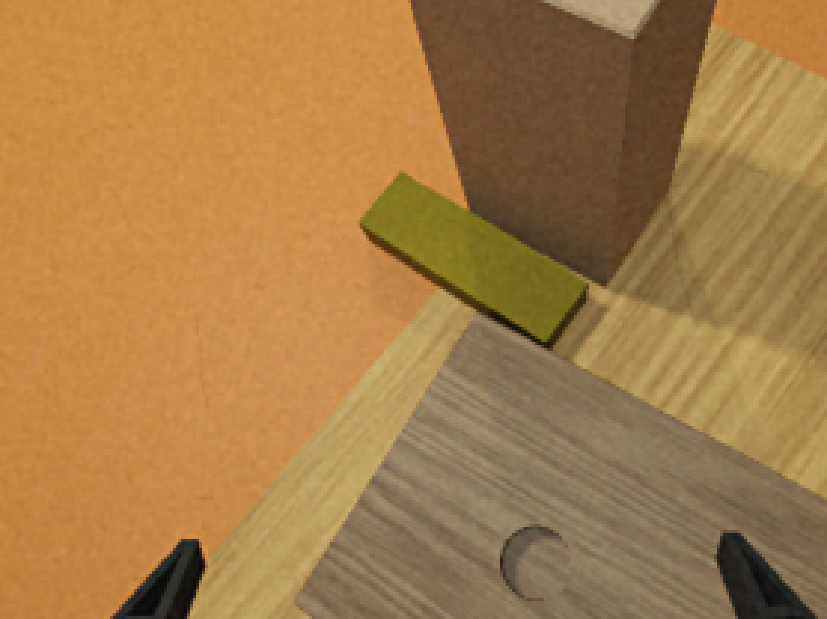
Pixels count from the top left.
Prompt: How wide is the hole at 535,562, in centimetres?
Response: About 1.9 cm

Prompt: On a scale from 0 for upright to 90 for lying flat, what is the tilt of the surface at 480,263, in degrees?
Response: About 90°

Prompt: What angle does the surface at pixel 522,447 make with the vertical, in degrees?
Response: About 90°

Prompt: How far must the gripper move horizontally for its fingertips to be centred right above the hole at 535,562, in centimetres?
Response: About 1.1 cm

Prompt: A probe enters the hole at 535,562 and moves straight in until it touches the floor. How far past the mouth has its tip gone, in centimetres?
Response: About 0.9 cm

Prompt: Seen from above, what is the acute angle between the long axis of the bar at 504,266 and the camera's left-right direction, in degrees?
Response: About 38°

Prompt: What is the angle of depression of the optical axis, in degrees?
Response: About 66°

